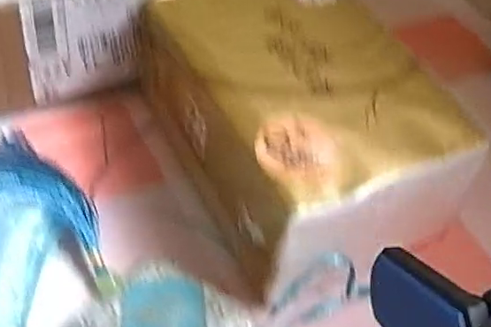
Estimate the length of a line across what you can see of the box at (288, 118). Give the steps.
Physical size ≈ 10.5 cm
Opposite edges: (189, 175), (407, 51)
Apparent size = √((407 − 189)² + (175 − 51)²) = 251 px
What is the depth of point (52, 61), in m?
0.30
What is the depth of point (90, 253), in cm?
25.0
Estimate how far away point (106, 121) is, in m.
0.31
